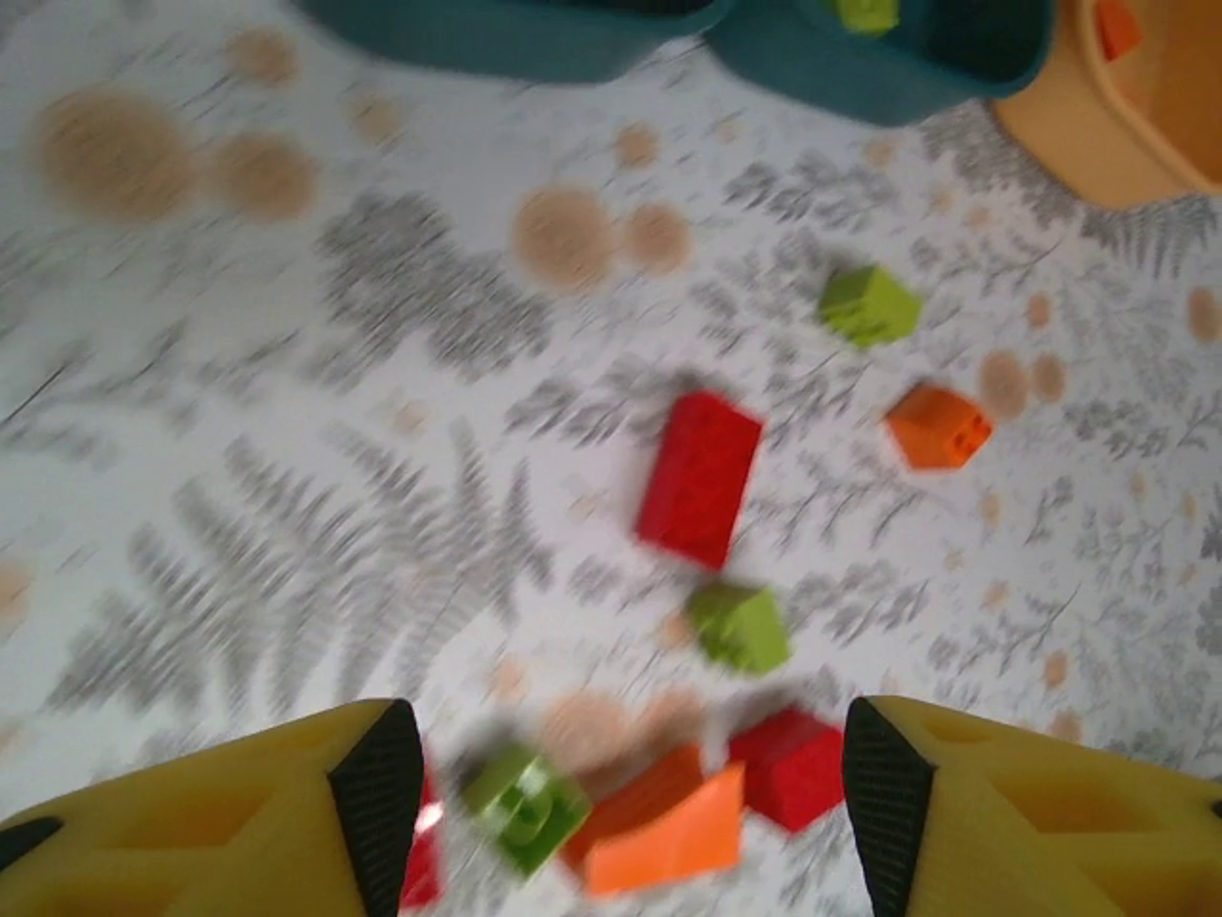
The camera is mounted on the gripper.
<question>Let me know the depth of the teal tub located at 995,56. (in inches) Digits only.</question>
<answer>13.3</answer>
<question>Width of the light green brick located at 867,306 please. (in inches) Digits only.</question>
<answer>1.6</answer>
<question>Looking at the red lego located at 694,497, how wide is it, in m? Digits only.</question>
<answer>0.035</answer>
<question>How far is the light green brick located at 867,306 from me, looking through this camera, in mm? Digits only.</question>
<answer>319</answer>
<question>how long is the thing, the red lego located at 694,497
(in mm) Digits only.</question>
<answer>63</answer>
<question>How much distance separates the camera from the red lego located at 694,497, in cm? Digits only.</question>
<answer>28.4</answer>
